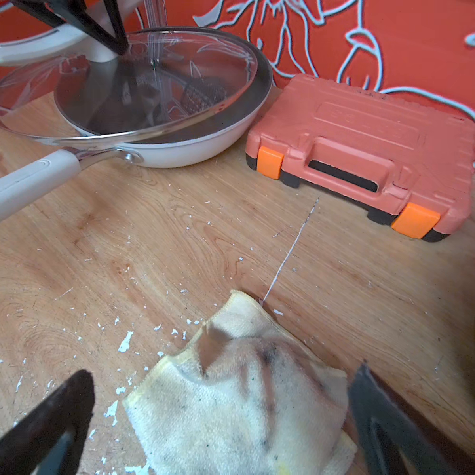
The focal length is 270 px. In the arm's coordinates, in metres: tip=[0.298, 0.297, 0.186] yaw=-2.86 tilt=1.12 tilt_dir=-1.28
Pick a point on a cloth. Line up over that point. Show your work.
Cloth: pixel (238, 406)
Spot straight below the gripper: (226, 421)
Error right in the image ≈ 0.010 m
Error up in the image ≈ 0.010 m
Image right, in the arm's axes = (cos(yaw), sin(yaw)) = (cos(-2.86), sin(-2.86)) = (-0.961, -0.278)
Image up, in the arm's axes = (-sin(yaw), cos(yaw)) = (0.278, -0.961)
Move = error right × image right + error up × image up = 0.010 × (-0.961, -0.278) + 0.010 × (0.278, -0.961) = (-0.007, -0.012) m
New position = tip + move = (0.298, 0.297) + (-0.007, -0.012) = (0.291, 0.285) m
Length of the move = √((-0.007)² + (-0.012)²) = 0.014 m
Lined up before moving (within 0.02 m)? 0.014 < 0.02, so yes
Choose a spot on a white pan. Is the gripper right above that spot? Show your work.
White pan: pixel (182, 142)
Spot straight below the gripper: (226, 421)
Error right in the image ≈ -0.053 m
Error up in the image ≈ 0.249 m
Image right, in the arm's axes = (cos(yaw), sin(yaw)) = (cos(-2.86), sin(-2.86)) = (-0.961, -0.278)
Image up, in the arm's axes = (-sin(yaw), cos(yaw)) = (0.278, -0.961)
Move = error right × image right + error up × image up = -0.053 × (-0.961, -0.278) + 0.249 × (0.278, -0.961) = (0.120, -0.225) m
New position = tip + move = (0.298, 0.297) + (0.120, -0.225) = (0.418, 0.072) m
Length of the move = √(0.120² + (-0.225)²) = 0.255 m
Lined up (within 0.02 m)? 0.255 ≥ 0.02, so no
